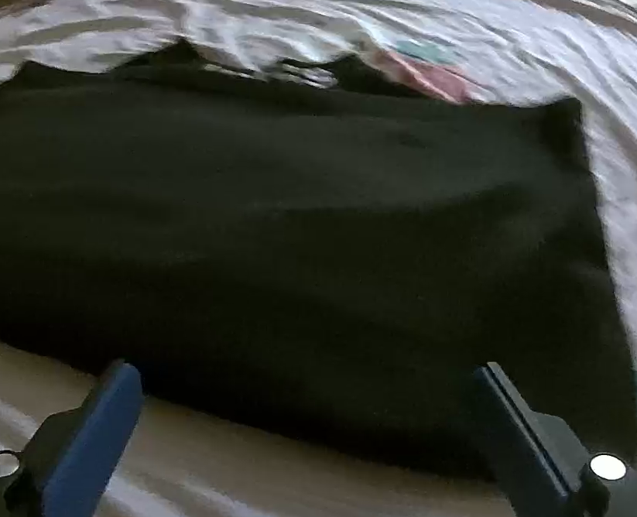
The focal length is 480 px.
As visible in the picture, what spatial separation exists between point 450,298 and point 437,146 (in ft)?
0.341

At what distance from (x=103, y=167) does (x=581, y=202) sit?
9.74 inches

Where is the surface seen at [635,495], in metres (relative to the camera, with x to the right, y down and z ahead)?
(0.054, 0.041, 0.060)

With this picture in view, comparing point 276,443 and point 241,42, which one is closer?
point 276,443

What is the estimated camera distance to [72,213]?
0.206 metres

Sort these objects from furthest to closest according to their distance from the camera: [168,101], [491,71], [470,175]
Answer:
[491,71] → [168,101] → [470,175]

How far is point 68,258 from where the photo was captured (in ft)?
0.607

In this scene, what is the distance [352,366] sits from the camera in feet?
0.525

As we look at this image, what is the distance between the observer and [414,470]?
5.71 inches

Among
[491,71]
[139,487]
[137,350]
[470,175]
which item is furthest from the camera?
[491,71]

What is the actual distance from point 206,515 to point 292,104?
0.235 m

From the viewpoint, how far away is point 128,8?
1.452 ft

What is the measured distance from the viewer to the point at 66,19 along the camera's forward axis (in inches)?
17.18

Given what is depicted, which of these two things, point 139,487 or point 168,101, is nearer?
point 139,487

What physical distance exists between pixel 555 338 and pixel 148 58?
1.038ft

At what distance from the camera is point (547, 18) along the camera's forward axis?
15.70 inches

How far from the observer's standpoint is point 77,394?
0.535 feet

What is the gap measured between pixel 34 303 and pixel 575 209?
0.815 feet

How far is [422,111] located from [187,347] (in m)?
0.198

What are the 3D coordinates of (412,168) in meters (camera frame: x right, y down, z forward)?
(0.048, -0.046, 0.237)

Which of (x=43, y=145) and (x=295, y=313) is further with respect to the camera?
(x=43, y=145)

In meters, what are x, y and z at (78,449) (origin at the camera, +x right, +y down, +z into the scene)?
(-0.044, 0.036, 0.076)

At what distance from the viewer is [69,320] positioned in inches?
6.74
